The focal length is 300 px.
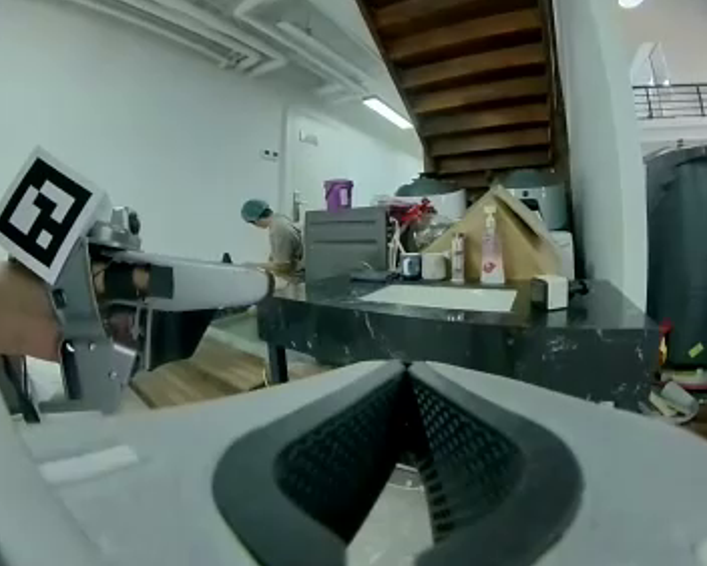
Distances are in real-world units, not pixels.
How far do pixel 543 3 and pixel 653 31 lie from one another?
17.507 ft

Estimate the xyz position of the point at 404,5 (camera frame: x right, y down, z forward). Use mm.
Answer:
(279, -1917, 1538)

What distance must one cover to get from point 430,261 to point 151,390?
179.0 centimetres

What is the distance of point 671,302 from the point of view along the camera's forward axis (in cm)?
84.0

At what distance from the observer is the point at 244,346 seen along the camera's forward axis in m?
2.22

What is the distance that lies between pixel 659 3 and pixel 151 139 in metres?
8.09

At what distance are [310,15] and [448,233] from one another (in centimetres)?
237.9

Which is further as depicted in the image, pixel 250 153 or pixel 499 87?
pixel 250 153

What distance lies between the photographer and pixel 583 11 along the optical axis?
0.78m

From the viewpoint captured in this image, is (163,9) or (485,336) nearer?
(485,336)

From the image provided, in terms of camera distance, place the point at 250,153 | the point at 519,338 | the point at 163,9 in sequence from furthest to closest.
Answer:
the point at 250,153 > the point at 163,9 > the point at 519,338

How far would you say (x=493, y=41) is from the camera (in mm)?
1549

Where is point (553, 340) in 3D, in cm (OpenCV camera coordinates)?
(36.2, 12.2, 49.4)

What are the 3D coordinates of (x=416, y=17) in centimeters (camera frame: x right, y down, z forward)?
(36.8, -181.9, 155.3)

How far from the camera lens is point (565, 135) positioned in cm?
213.0

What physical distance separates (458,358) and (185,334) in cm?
51.6

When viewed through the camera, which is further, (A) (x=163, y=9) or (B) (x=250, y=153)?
(B) (x=250, y=153)

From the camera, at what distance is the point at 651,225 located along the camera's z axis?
0.92 m

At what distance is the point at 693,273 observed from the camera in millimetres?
739

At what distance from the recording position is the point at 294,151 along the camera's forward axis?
10.289 ft

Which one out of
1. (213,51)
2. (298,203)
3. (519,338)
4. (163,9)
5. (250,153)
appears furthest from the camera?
(298,203)

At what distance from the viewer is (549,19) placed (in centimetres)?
121.9

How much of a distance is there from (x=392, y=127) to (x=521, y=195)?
132.31 inches
